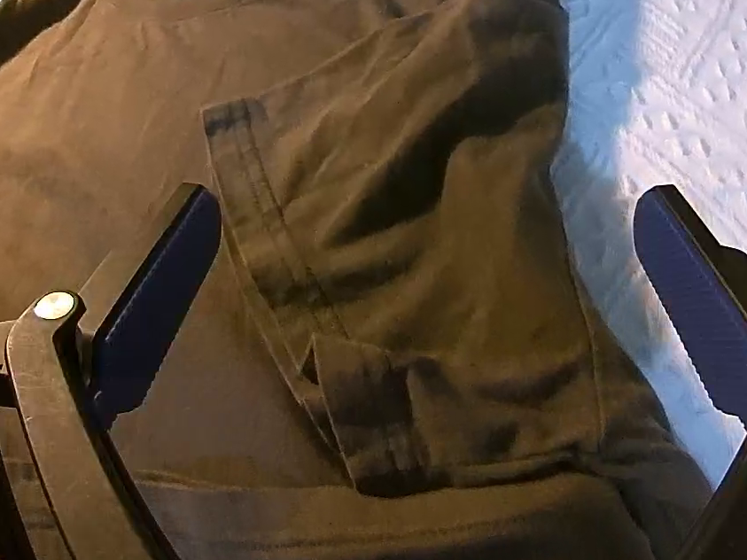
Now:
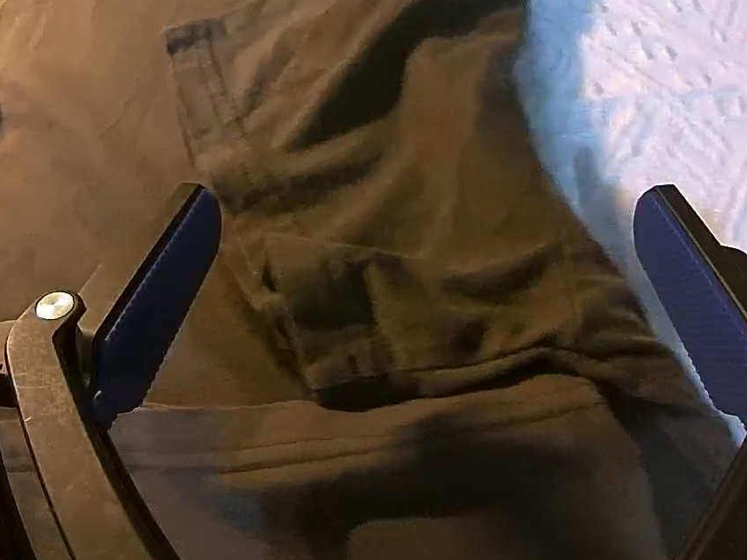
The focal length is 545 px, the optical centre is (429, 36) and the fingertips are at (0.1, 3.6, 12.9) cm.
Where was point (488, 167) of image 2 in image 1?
[524, 276]
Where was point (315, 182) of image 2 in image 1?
[354, 280]
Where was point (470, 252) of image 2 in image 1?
[504, 357]
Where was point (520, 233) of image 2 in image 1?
[552, 342]
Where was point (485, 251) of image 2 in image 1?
[518, 357]
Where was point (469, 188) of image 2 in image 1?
[505, 295]
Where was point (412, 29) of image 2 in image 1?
[452, 128]
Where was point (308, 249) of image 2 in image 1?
[350, 352]
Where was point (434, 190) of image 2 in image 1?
[471, 294]
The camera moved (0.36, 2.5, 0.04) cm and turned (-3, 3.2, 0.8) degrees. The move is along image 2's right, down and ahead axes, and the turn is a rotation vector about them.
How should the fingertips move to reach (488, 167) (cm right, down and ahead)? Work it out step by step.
Same point in image 1: (524, 276)
Lens distortion: too large to triangulate
Depth ≈ 15.2 cm
Right of the camera ≈ 1.7 cm
Down from the camera ≈ 3.8 cm
From the fingertips = (right, down, depth) − fingertips = (1.7, 3.8, 15.2) − (0.1, 3.6, 12.9) = (1.6, 0.2, 2.3) cm
Between the fingers? no
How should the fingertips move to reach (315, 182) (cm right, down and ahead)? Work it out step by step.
Same point in image 1: (354, 280)
Lens distortion: too large to triangulate
Depth ≈ 16.7 cm
Right of the camera ≈ -3.6 cm
Down from the camera ≈ 4.7 cm
From the fingertips = (right, down, depth) − fingertips = (-3.6, 4.7, 16.7) − (0.1, 3.6, 12.9) = (-3.7, 1.1, 3.8) cm
Between the fingers? no
